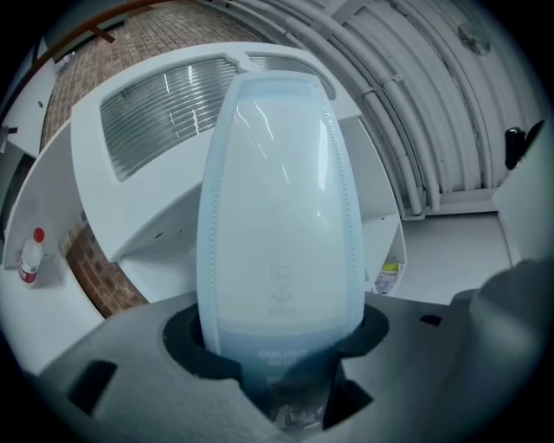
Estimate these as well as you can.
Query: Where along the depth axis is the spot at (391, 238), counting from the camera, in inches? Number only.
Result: 14
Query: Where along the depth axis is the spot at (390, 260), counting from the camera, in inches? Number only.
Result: 21
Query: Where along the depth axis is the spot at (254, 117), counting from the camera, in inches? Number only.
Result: 3
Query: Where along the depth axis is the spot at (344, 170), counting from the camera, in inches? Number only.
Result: 3
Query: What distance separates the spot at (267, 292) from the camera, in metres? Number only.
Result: 0.06
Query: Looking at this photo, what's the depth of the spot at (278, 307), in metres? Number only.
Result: 0.06
